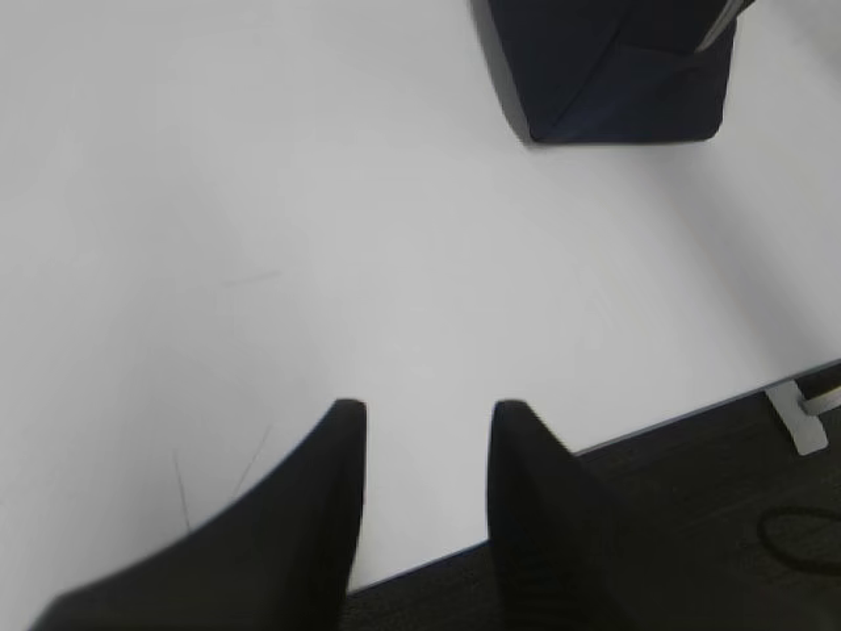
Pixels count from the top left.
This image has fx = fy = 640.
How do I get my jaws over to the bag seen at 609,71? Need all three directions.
Right 114 millimeters, then up 56 millimeters, then forward 331 millimeters

